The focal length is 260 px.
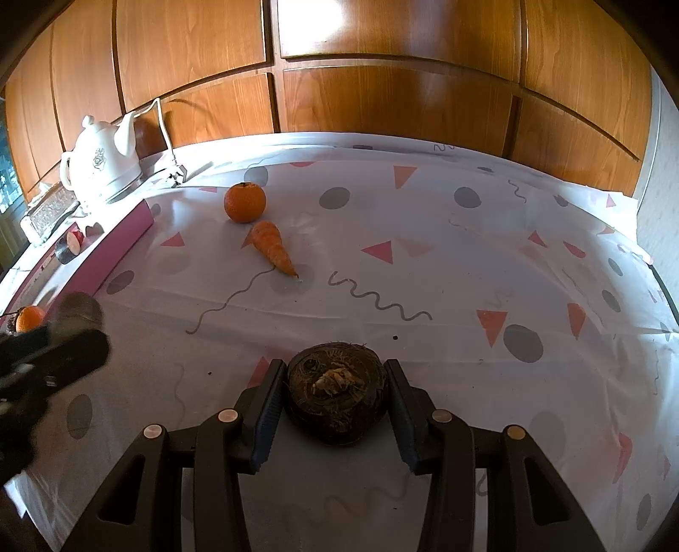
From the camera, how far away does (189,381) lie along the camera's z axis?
0.115m

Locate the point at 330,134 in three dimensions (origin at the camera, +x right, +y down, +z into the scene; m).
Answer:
(-0.005, -0.243, 0.341)

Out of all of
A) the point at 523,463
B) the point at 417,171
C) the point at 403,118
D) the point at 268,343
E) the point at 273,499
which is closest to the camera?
the point at 523,463

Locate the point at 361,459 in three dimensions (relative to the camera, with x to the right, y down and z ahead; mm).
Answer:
(12, 68, 93)

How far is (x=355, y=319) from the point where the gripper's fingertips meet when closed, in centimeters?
3.0

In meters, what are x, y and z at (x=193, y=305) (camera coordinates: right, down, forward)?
(-0.090, 0.006, 0.150)

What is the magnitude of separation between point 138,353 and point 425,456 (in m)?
0.157

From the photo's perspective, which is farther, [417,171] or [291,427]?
[417,171]

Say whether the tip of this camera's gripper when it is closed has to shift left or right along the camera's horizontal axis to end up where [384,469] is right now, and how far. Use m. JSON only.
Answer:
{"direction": "right", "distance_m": 0.020}

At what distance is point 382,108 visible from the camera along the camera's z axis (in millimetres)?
313

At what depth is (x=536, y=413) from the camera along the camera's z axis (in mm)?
96

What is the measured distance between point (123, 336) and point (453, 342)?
0.673 feet

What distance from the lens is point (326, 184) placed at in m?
0.248

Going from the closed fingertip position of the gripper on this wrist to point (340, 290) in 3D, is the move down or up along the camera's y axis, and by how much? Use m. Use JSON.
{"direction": "up", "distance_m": 0.040}

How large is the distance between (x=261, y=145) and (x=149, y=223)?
22.4 centimetres

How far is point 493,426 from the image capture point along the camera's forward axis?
9.7cm

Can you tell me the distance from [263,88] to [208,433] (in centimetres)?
45.3

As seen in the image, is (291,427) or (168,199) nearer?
(291,427)

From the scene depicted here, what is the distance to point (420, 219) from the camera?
0.214 metres

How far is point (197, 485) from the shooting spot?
45mm

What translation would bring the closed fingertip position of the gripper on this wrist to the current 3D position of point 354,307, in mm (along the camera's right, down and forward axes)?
(11, -30, 23)

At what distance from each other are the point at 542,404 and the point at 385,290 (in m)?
0.120

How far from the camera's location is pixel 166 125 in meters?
0.353

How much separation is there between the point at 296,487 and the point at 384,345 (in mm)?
82

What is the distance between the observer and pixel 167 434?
64 mm

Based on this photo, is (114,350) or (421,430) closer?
(421,430)

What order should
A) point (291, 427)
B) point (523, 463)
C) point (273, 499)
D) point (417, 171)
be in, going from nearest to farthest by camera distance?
point (523, 463)
point (273, 499)
point (291, 427)
point (417, 171)
